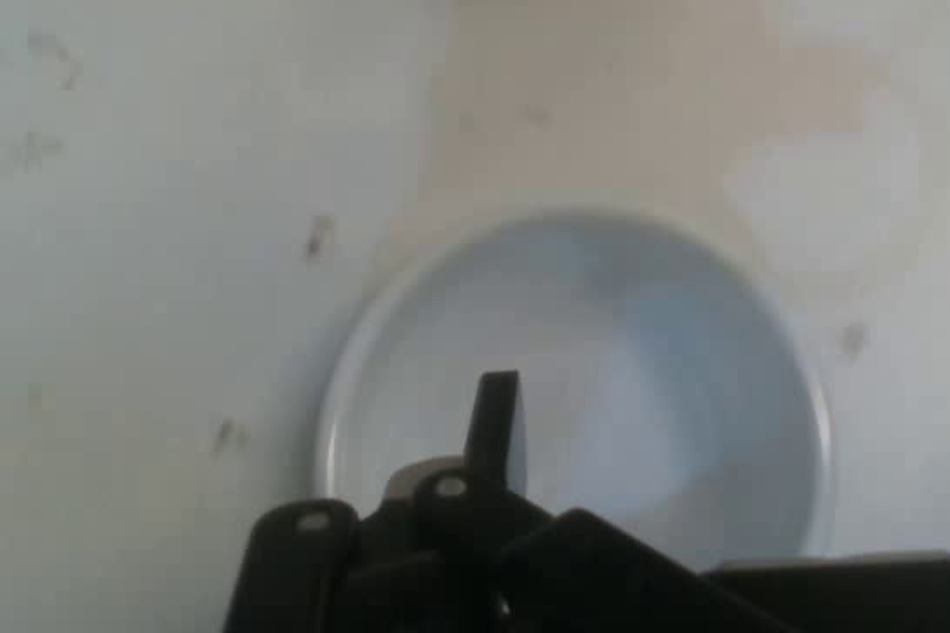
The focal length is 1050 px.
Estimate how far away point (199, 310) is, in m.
0.376
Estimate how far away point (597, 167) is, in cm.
38.8
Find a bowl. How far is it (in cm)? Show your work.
Pixel: (608, 336)
Edge pixels: (353, 336), (825, 422)
Size in pixels = sqrt((825 - 353)^2 + (422 - 336)^2) = 480 px
Actual size: about 16.3 cm
Distance = focal length * actual size / size in pixels = 1050 * 16.3 / 480 = 35.7 cm
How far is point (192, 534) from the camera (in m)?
0.355
